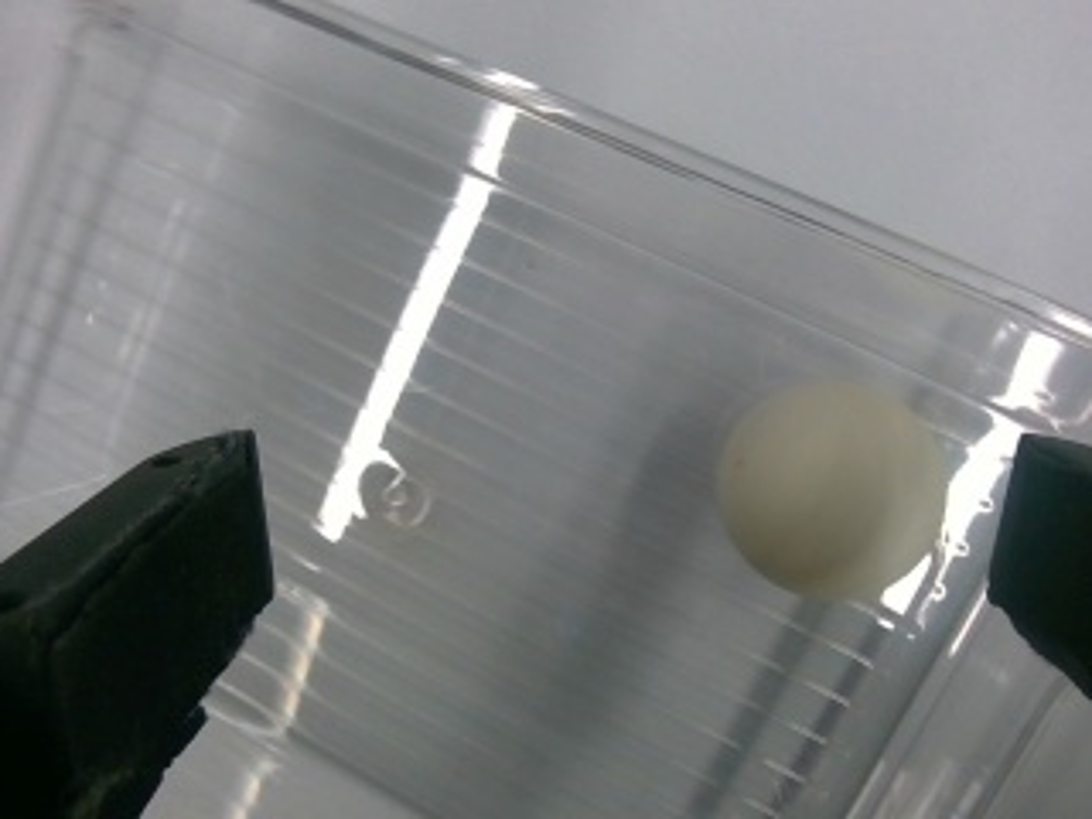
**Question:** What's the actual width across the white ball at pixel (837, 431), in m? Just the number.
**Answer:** 0.040

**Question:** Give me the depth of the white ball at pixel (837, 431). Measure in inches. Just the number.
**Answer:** 5.6

